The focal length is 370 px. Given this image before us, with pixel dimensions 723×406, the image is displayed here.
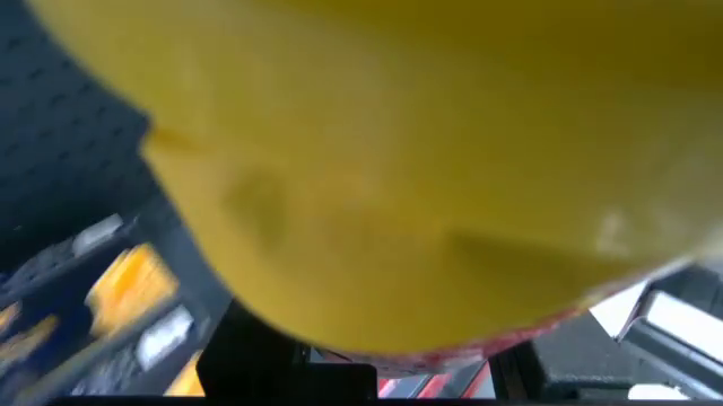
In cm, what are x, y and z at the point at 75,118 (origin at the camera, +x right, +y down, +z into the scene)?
(-25.3, -7.8, 32.4)

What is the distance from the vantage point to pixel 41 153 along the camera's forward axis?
32.4 cm

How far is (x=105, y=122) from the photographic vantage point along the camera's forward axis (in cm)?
34.2

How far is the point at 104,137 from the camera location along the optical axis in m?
0.350

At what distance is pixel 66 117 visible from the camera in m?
0.319

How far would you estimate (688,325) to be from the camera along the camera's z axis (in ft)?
1.514

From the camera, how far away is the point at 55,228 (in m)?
0.367

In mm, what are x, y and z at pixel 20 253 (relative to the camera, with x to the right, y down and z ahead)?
(-330, 46, 355)

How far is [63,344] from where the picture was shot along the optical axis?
0.346 meters

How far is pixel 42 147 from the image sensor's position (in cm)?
32.2

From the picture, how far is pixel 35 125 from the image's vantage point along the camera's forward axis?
0.309 meters

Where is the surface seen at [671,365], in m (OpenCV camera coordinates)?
(0.374, 0.193, 0.440)
